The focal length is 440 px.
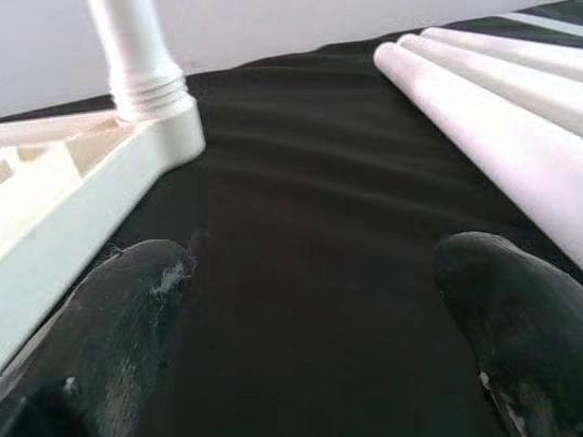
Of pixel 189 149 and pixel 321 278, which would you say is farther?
pixel 189 149

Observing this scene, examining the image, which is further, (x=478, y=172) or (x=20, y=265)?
(x=478, y=172)

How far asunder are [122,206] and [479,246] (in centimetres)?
21.9

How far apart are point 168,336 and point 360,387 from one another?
0.241 ft

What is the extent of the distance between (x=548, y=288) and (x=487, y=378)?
19mm

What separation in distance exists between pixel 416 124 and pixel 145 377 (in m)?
0.29

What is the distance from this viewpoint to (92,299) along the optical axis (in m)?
0.07

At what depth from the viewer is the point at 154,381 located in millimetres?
75

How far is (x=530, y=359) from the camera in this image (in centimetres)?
6.9

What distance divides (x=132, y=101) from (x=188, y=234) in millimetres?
136

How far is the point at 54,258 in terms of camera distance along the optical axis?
190 millimetres

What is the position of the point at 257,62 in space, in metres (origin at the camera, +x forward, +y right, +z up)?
(0.502, -0.040, 0.181)

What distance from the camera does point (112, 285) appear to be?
0.07 metres

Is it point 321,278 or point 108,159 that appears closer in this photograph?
point 321,278

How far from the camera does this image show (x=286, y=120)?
35.8cm

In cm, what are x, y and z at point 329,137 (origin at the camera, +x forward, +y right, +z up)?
(31.6, 2.7, 5.8)

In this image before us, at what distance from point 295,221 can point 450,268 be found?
0.14 metres

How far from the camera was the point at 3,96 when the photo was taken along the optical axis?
0.49m

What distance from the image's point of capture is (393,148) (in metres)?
0.28

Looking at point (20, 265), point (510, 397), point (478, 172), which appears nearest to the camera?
point (510, 397)

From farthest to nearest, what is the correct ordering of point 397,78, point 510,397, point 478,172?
1. point 397,78
2. point 478,172
3. point 510,397

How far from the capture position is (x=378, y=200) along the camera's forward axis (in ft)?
0.76

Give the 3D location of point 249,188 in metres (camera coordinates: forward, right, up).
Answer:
(0.269, -0.026, 0.019)
